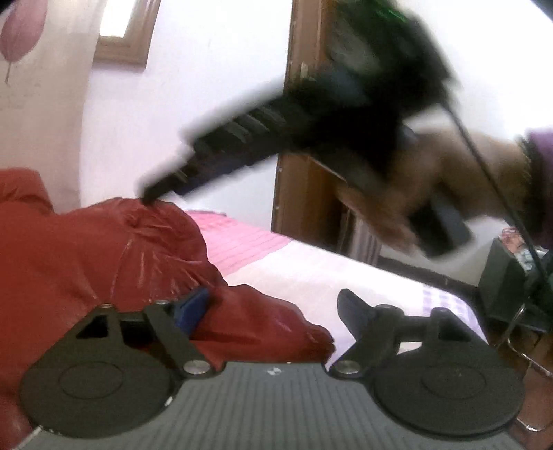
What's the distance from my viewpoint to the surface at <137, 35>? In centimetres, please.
About 35.7cm.
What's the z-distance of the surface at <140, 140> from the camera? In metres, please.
About 0.465m.
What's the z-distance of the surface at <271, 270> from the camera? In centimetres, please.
About 37.7cm.
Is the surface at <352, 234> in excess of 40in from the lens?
Yes.
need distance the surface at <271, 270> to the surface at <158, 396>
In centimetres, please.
About 33.1cm.
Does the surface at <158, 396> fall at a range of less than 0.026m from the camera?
No.
